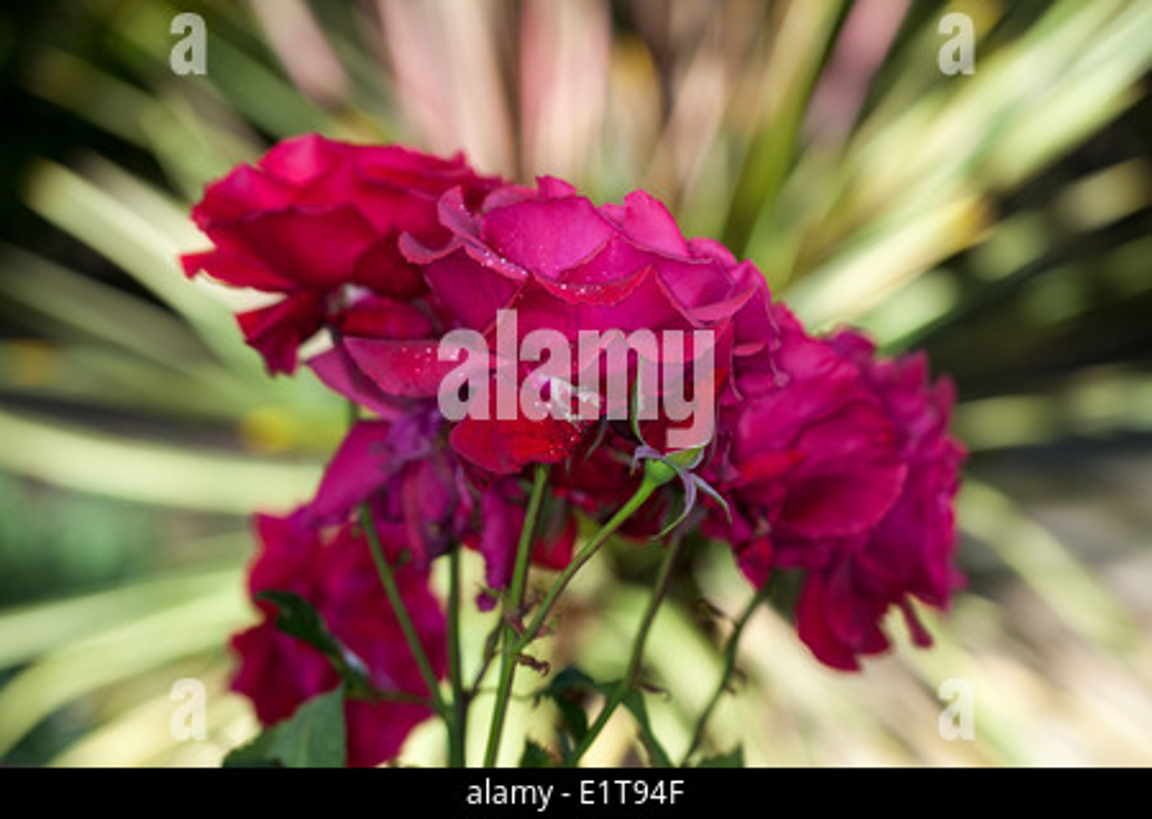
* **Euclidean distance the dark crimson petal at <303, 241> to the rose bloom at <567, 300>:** 9cm.
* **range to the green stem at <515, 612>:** 38cm.
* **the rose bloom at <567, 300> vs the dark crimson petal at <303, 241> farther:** The dark crimson petal.
